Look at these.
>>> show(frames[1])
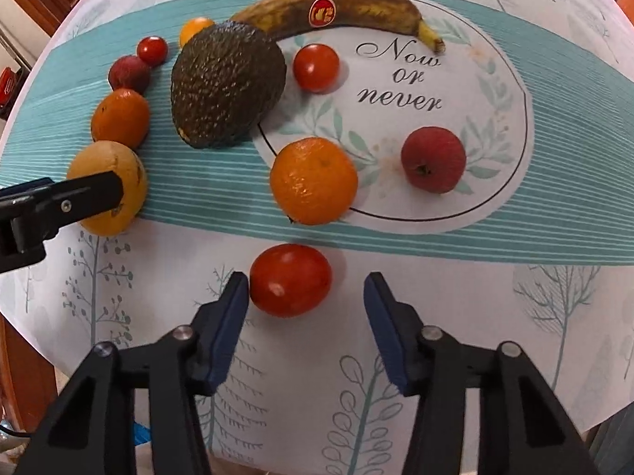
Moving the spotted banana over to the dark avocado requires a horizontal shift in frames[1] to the left.
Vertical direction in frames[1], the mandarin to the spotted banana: up.
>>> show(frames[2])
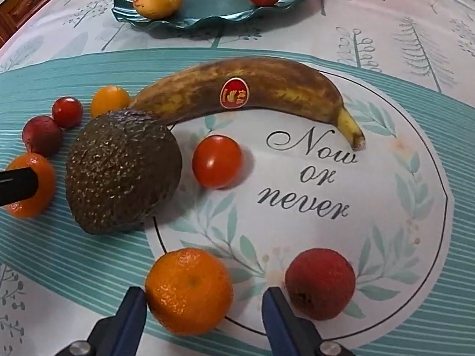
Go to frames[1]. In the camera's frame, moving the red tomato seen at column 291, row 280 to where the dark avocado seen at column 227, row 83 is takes 0.029 m to the left, 0.086 m up and 0.001 m forward.
